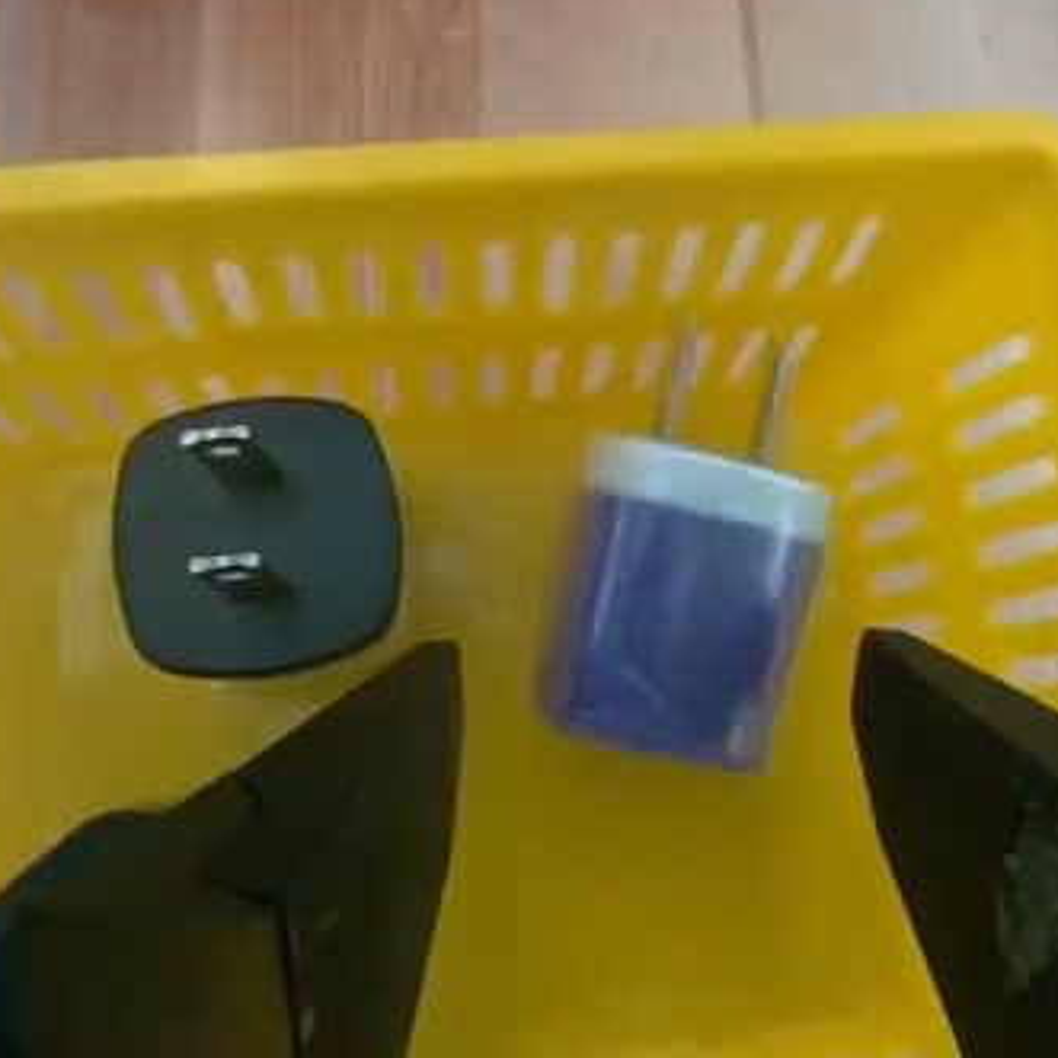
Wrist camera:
Question: Would the black cube-shaped charger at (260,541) survive a crop that discards the left half of the image?
Answer: no

Question: If the wrist turned the camera toward the black cube-shaped charger, would it be turning left or right?
Answer: left

